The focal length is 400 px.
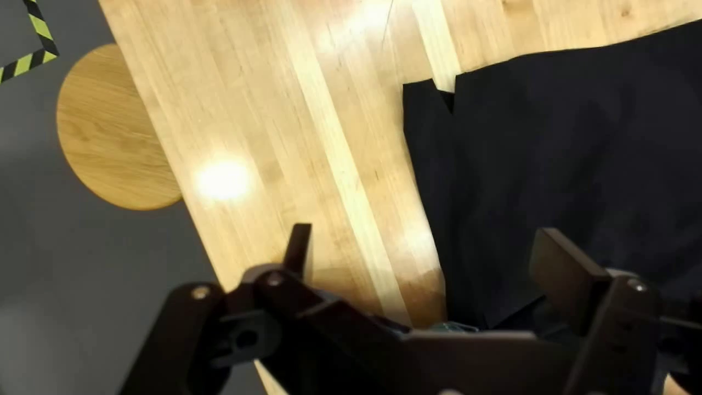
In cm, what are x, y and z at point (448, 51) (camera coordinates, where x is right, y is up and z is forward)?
(9.3, 14.1, 38.6)

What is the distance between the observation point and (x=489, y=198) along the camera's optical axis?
378 millimetres

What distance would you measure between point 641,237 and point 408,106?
0.24 m

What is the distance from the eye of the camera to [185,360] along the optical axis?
8.2cm

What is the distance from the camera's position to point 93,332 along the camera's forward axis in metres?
1.80

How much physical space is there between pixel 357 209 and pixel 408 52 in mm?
166

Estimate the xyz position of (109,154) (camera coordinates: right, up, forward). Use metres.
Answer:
(-0.478, 0.086, 0.794)

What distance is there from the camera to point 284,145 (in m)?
0.43

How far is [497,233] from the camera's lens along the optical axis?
374mm

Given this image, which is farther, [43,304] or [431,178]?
[43,304]

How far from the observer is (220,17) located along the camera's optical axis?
0.40 meters

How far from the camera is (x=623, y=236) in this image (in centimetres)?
35.3

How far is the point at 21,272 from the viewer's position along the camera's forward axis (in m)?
1.78

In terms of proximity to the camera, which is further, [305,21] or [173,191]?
[173,191]

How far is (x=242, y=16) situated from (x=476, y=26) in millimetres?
226

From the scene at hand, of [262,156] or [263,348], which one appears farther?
[262,156]

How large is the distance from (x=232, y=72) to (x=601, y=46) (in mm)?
355
